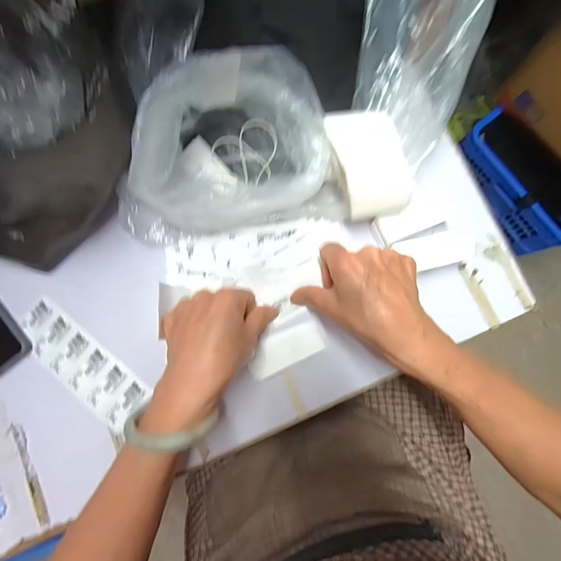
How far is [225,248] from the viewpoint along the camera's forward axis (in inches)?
12.32

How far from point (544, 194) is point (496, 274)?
0.879m

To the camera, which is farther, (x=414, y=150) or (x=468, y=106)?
(x=468, y=106)

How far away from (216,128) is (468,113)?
114.5 cm

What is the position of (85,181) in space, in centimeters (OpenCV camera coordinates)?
(-16.0, -8.1, 26.0)

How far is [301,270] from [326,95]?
0.183m

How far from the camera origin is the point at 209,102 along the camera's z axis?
26.6 centimetres

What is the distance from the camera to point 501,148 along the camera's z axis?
3.210ft

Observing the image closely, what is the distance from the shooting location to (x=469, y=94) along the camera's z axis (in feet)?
3.624

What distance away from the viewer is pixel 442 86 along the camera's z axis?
304 mm

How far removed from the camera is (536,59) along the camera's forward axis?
0.747 meters

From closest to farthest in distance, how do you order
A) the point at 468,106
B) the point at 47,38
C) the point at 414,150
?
the point at 47,38 < the point at 414,150 < the point at 468,106

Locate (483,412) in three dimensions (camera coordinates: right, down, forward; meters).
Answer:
(0.156, 0.102, 0.243)

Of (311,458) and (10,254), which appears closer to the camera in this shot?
(10,254)

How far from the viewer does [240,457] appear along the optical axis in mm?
356

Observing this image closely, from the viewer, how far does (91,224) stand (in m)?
0.311

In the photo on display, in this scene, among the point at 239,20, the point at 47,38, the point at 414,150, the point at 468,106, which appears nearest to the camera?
the point at 47,38

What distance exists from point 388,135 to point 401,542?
0.366 metres

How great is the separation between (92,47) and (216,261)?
18.3 cm

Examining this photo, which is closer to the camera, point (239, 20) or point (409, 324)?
point (409, 324)

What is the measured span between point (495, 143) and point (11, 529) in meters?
1.321

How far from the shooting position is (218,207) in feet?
0.881

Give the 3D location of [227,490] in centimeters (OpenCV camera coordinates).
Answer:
(-5.9, 23.4, 35.1)
